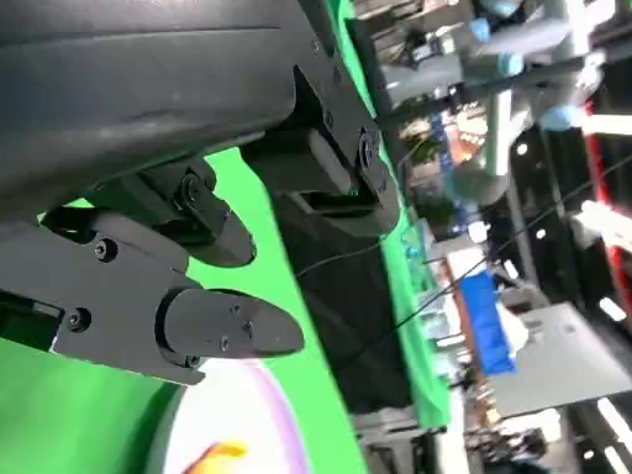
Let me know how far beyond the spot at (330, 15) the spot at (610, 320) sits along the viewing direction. 4791 mm
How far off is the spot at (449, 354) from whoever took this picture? 1071 mm
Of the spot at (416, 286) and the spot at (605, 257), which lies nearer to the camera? The spot at (416, 286)
